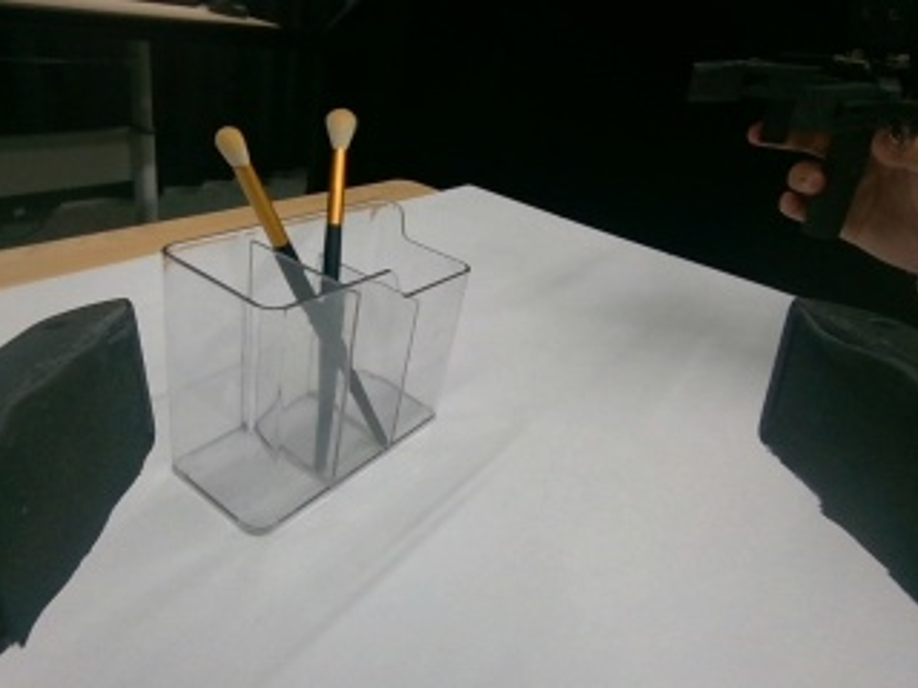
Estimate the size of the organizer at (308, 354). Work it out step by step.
True size ≈ 12.9 cm
Edges: (167, 375), (445, 362)
Apparent size = √((445 − 167)² + (375 − 362)²) = 278 px
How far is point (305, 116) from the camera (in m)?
2.80
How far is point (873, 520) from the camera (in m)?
0.07
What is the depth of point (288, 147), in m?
2.82
